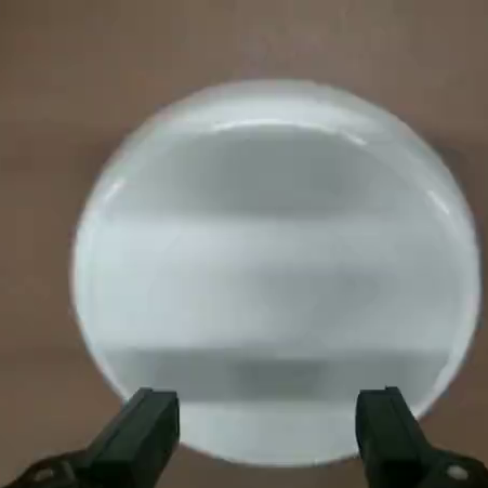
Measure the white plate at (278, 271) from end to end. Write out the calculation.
Physical size: about 16.4 cm
Edge pixels: (71, 273), (479, 273)
Apparent size = 479 - 71 = 408 px
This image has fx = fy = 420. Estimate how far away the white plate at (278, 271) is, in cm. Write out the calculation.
Distance = focal length * physical size / apparent size = 420 * 16.4 / 408 = 16.9 cm
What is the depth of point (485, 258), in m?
0.186
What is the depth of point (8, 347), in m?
0.214
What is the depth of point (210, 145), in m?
0.149
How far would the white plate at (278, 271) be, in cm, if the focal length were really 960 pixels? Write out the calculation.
Distance = focal length * physical size / apparent size = 960 * 16.4 / 408 = 38.6 cm
